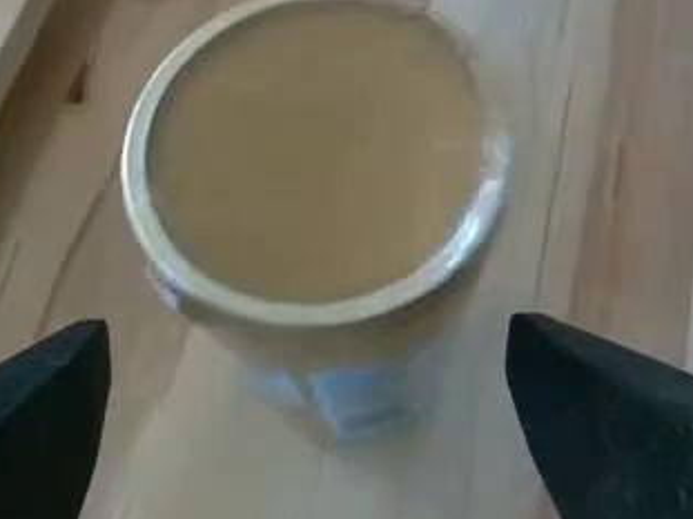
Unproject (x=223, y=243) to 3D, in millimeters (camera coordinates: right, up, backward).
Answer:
(-19, 2, -107)

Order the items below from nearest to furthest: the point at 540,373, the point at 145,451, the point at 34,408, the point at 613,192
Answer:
the point at 34,408 < the point at 540,373 < the point at 145,451 < the point at 613,192

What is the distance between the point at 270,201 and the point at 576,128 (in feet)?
0.50

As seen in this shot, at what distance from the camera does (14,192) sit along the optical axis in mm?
235

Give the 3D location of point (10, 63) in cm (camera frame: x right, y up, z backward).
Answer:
(-10.4, 6.1, -20.8)

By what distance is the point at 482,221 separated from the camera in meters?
0.10

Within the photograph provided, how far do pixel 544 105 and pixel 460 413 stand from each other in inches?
4.00

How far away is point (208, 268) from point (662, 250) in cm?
15.9

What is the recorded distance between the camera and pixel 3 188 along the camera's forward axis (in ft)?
0.77

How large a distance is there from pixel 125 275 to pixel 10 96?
0.09m

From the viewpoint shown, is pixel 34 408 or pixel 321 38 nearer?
pixel 34 408

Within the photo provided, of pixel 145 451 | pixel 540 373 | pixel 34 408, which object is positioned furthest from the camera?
pixel 145 451

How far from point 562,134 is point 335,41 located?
0.13m

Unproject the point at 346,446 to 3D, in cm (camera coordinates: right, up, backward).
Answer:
(-0.1, -5.1, -20.3)

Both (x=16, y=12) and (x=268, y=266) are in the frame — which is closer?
(x=268, y=266)

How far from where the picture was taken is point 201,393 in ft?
0.69

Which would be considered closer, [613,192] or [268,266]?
[268,266]

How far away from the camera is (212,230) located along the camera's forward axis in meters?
0.11

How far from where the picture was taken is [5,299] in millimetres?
221

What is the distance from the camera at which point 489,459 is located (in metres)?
0.20

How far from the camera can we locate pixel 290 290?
105mm

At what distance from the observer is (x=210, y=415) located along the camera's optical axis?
20.7 cm

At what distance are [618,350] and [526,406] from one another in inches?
0.61
